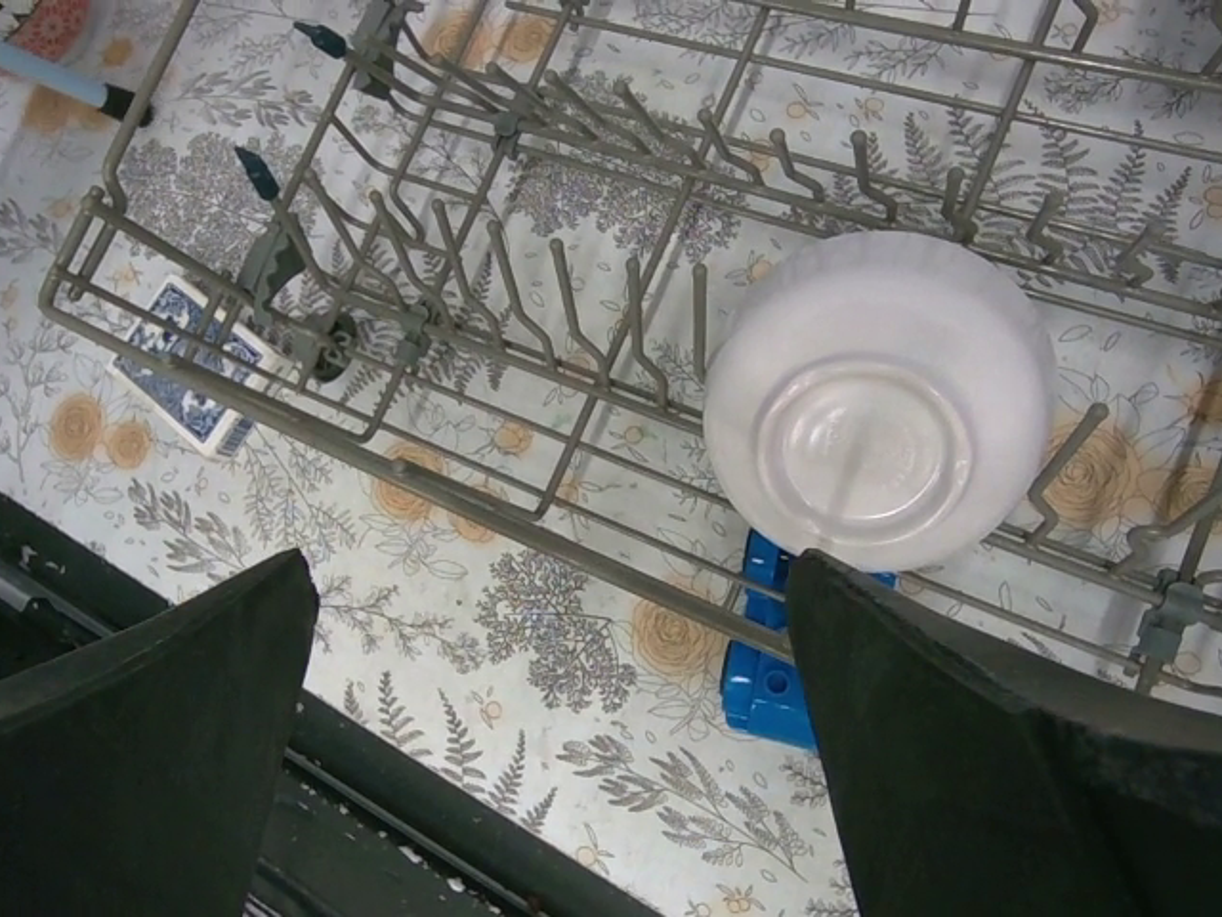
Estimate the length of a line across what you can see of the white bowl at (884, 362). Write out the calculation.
True size ≈ 9.6 cm
Opposite edges: (708, 386), (1050, 415)
Apparent size = √((1050 - 708)² + (415 - 386)²) = 343 px
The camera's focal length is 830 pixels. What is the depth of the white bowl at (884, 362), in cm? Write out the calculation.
Depth = focal length · true size / apparent size = 830 · 9.6 / 343 = 23.2 cm
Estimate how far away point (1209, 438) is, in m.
0.312
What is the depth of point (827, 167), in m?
0.351
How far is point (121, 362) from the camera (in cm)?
44.5
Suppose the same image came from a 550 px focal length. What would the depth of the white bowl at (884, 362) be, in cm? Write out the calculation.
Depth = focal length · true size / apparent size = 550 · 9.6 / 343 = 15.4 cm
